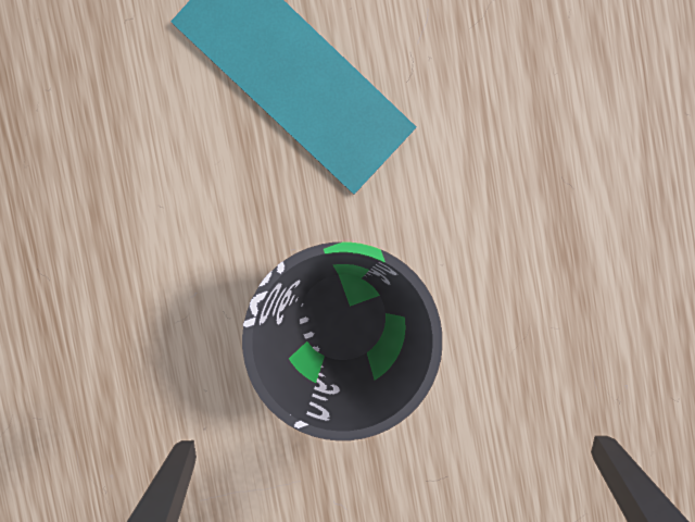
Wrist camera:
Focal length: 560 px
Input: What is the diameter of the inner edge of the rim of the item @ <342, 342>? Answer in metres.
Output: 0.042
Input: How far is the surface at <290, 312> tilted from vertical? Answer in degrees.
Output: 13
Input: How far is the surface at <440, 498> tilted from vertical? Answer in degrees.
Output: 90
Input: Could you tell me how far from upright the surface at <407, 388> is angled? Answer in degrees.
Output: 9
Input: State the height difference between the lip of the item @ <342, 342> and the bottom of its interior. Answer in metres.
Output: 0.038
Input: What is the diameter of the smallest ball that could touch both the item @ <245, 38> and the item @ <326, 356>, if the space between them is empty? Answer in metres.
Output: 0.022
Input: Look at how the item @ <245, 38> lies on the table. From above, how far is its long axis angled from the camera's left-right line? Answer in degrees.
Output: 43
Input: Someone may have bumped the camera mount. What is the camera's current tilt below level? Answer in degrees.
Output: 87
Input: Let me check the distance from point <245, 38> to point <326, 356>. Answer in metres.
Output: 0.097
